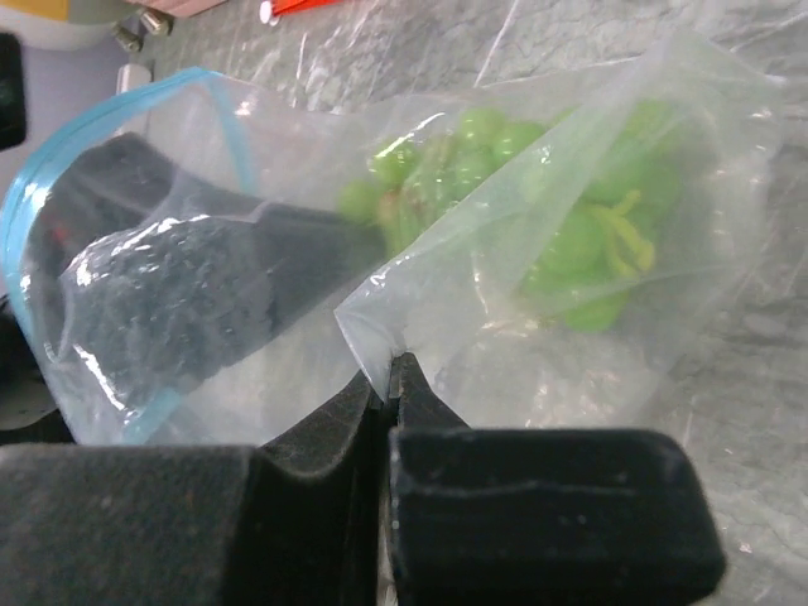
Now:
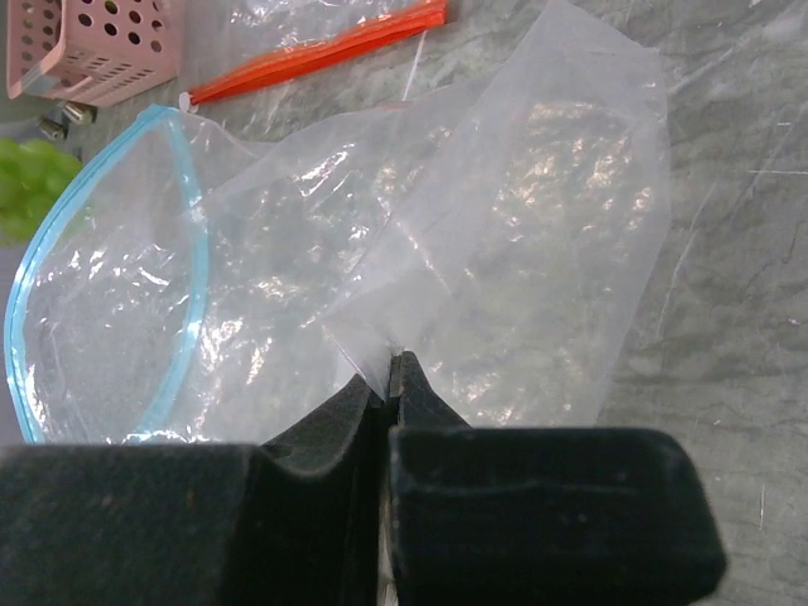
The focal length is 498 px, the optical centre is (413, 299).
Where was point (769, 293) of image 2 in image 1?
out of view
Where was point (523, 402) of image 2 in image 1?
[604, 353]
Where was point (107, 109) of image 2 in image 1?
[184, 20]
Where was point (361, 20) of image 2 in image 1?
out of view
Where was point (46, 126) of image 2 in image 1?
[122, 36]
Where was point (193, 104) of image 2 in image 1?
[275, 14]
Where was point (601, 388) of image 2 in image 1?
[703, 346]
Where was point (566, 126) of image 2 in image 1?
[707, 46]
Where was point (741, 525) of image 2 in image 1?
out of view
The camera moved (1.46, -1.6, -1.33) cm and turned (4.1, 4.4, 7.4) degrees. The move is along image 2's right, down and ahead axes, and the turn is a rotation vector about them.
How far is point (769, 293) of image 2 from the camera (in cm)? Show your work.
Match in image 1: out of view, so can't triangulate
Depth ≈ 13.6 cm
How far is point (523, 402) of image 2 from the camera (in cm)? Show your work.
Match in image 1: (604, 353)
Lens distortion: small
With the camera's turn undone = (604, 353) rotated by (-4.1, -4.4, -7.4) degrees = (570, 365)
Disparity in x = 570 − 523 = 47 px
Pixels from centre = 570 − 413 = 157 px
Depth = (focal length × move right − pixels from centre × move ahead) ÷ disparity = (498 × 1.46 − 157 × (-1.33)) ÷ 47 = (727.08 − (-208.81)) ÷ 47 = 935.89 ÷ 47 = 19.9 cm
